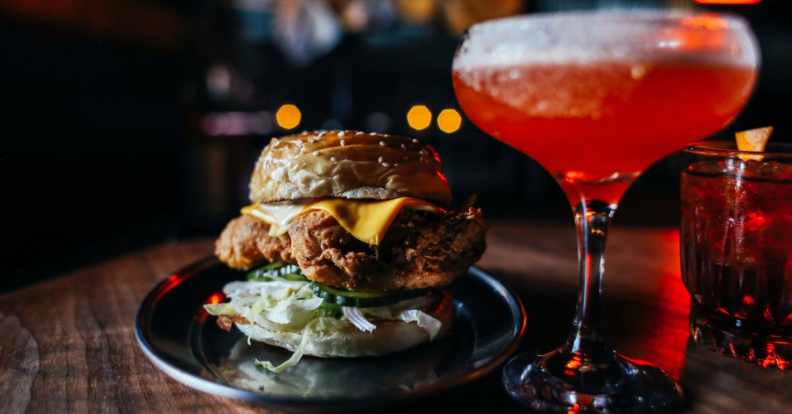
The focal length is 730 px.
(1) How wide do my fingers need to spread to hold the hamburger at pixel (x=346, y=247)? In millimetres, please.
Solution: 114 mm
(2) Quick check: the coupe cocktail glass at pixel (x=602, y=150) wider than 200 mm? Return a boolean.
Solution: False
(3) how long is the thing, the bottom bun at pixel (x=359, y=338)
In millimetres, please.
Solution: 95 mm
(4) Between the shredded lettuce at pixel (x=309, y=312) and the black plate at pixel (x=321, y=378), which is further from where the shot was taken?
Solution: The shredded lettuce
